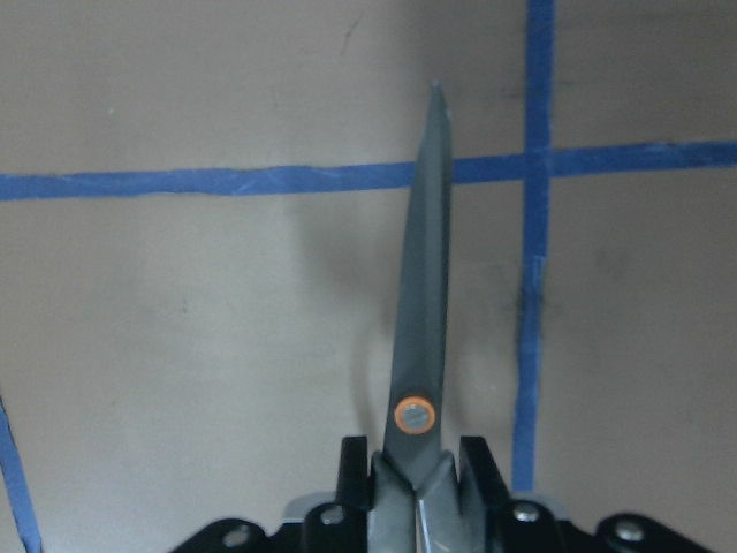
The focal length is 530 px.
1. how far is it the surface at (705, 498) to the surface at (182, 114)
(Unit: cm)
Just about 29 centimetres.
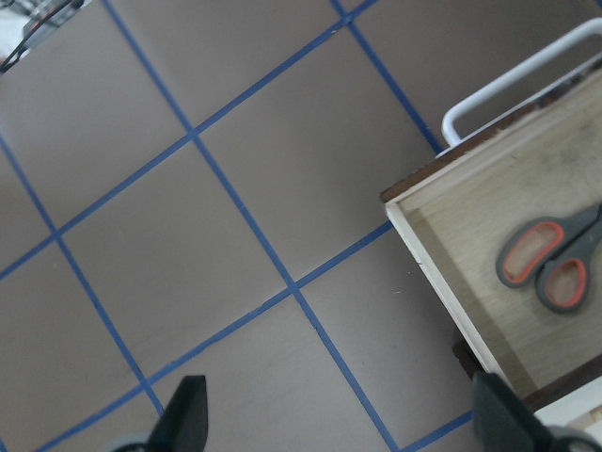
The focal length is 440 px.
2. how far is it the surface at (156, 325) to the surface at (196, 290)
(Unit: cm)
Just about 7 centimetres.
